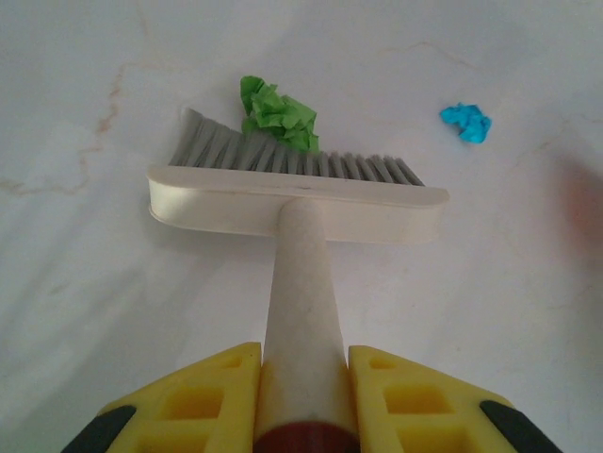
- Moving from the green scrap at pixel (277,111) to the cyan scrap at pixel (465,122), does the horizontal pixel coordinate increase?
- yes
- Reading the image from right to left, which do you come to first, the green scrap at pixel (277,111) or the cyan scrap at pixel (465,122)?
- the cyan scrap
